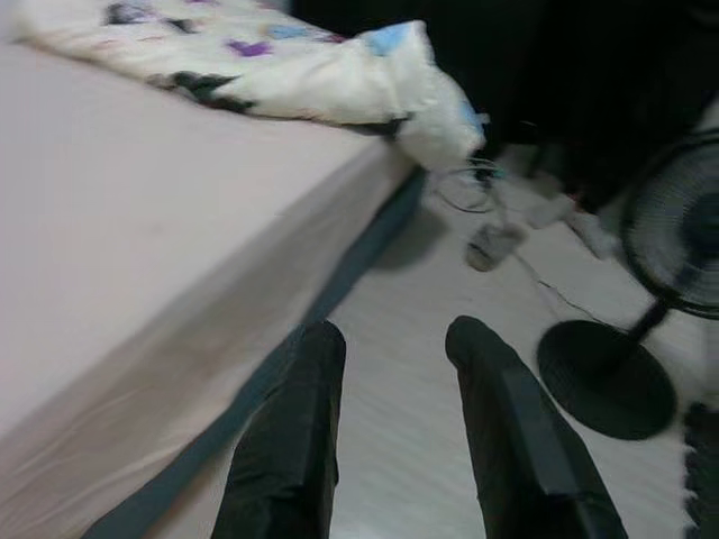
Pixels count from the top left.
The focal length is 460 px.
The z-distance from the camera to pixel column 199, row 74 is 88.1 cm.
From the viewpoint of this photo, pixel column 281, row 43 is 109.0 cm away.
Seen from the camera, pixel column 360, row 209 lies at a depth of 88.9 cm.
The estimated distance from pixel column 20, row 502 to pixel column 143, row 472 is 13.2 cm.
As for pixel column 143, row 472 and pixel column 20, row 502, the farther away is pixel column 143, row 472.
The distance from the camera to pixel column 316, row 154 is 80.6 cm.
